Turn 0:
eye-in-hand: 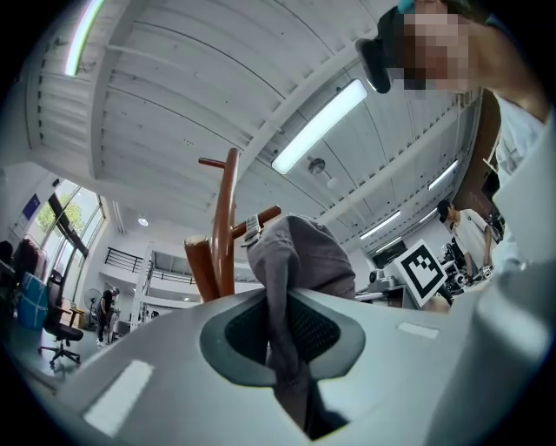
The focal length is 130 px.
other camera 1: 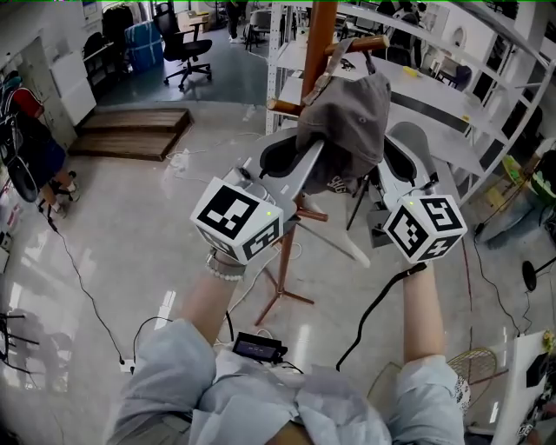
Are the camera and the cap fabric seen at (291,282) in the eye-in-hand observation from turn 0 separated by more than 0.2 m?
no
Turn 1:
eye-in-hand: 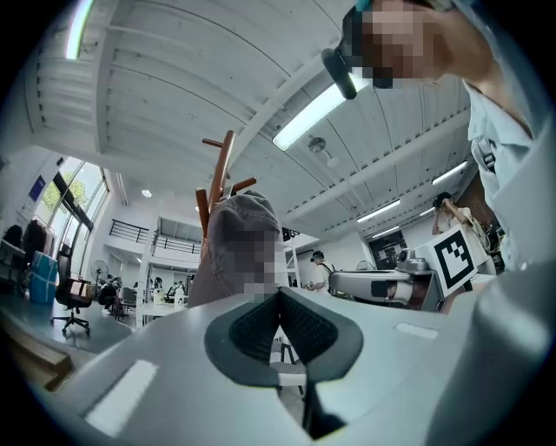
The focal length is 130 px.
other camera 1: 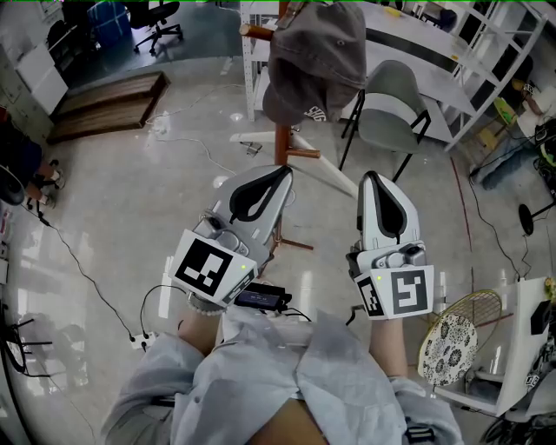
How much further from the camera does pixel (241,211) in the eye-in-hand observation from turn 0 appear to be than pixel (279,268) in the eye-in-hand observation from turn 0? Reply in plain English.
Taking pixel (279,268) in the eye-in-hand observation from turn 0 as the reference, pixel (241,211) in the eye-in-hand observation from turn 0 is farther away by 2.1 m.
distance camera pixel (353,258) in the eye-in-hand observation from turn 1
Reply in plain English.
Looking through the camera, pixel (353,258) in the eye-in-hand observation from turn 1 is about 4.2 m away.
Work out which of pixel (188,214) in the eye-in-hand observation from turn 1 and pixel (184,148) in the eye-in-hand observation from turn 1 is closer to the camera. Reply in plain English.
Between pixel (188,214) in the eye-in-hand observation from turn 1 and pixel (184,148) in the eye-in-hand observation from turn 1, the lens is nearest to pixel (184,148) in the eye-in-hand observation from turn 1.
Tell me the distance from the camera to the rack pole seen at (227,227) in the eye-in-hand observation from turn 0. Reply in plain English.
The rack pole seen at (227,227) in the eye-in-hand observation from turn 0 lies at roughly 0.2 m from the camera.
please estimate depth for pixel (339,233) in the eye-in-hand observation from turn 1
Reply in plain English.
Pixel (339,233) in the eye-in-hand observation from turn 1 appears at a camera distance of 4.5 m.
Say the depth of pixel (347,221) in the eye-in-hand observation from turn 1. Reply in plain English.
The z-distance from the camera to pixel (347,221) in the eye-in-hand observation from turn 1 is 4.0 m.
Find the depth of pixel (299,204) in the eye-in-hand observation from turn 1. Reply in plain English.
From the lens, pixel (299,204) in the eye-in-hand observation from turn 1 is about 3.0 m away.
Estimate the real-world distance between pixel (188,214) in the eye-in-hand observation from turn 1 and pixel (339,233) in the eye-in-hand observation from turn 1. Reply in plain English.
distance from pixel (188,214) in the eye-in-hand observation from turn 1 to pixel (339,233) in the eye-in-hand observation from turn 1 is roughly 4.7 m
